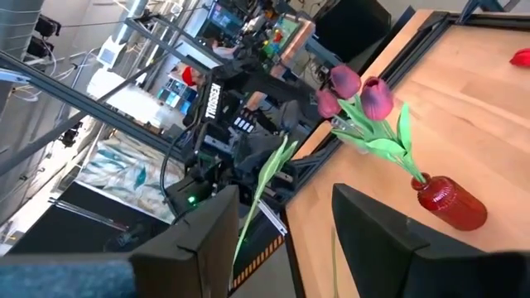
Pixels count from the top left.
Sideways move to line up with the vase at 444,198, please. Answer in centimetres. 25.0 cm right
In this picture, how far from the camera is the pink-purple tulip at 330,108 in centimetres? ~40.0 cm
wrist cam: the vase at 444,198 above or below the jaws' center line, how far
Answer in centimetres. 14.9 cm down
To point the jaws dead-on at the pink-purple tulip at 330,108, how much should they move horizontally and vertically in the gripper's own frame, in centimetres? 8.7 cm right, 3.2 cm down
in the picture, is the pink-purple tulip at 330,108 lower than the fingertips no
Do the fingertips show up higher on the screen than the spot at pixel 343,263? yes
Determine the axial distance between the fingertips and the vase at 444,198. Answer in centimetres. ~23.8 cm
